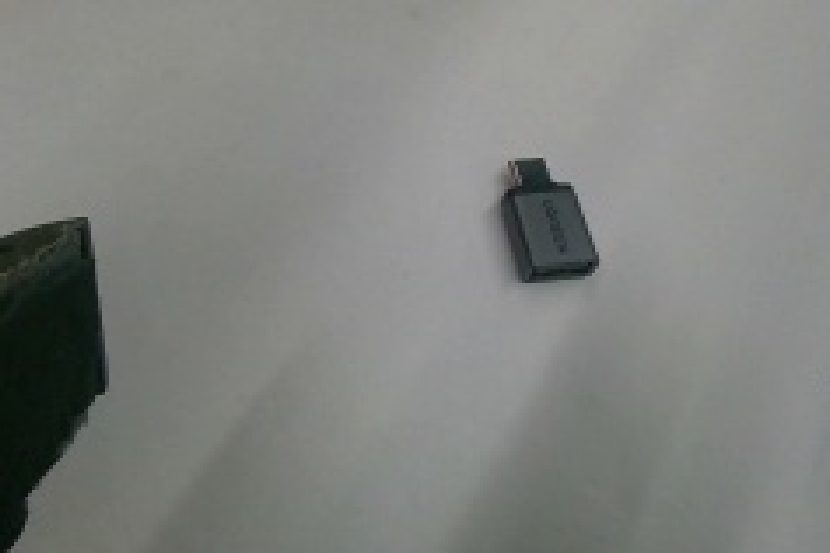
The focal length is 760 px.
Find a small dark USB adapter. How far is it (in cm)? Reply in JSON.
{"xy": [555, 250], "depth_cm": 14.7}
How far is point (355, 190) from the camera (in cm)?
15.7
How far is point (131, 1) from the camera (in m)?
0.180
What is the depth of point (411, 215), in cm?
15.5
